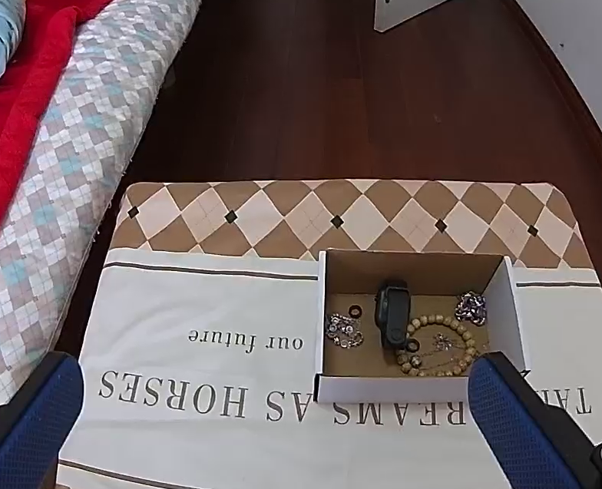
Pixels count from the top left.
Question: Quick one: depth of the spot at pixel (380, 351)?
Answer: 442 mm.

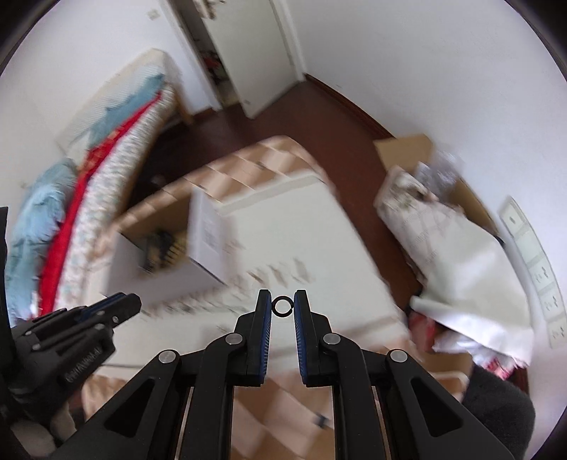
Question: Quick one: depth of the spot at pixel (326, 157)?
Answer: 1029 mm.

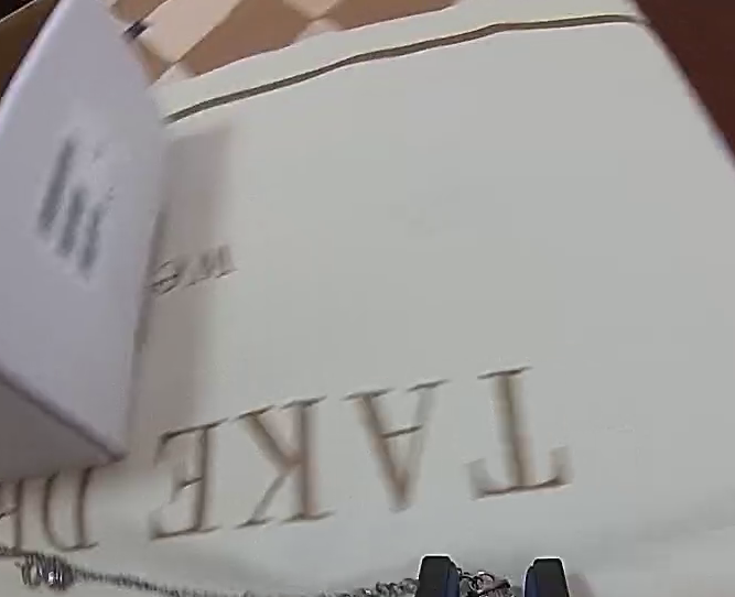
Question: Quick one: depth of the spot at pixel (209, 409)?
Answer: 165 mm.

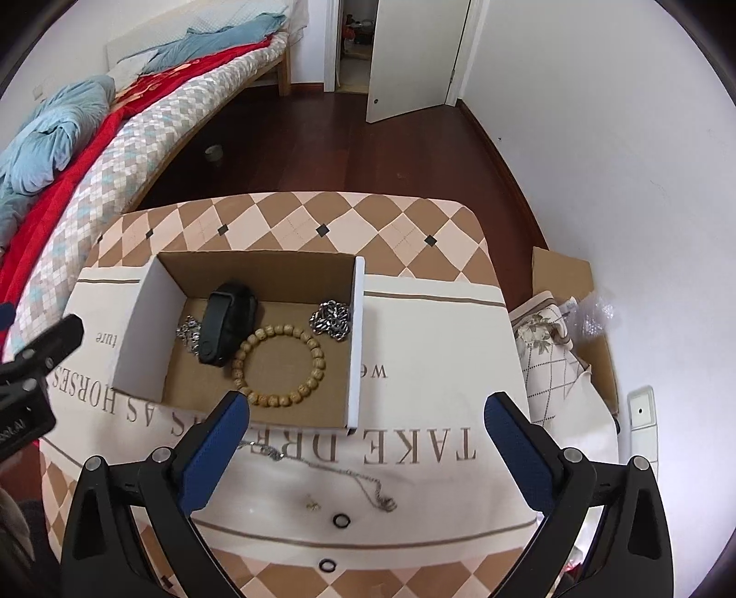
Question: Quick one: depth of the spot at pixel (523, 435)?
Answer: 74 mm.

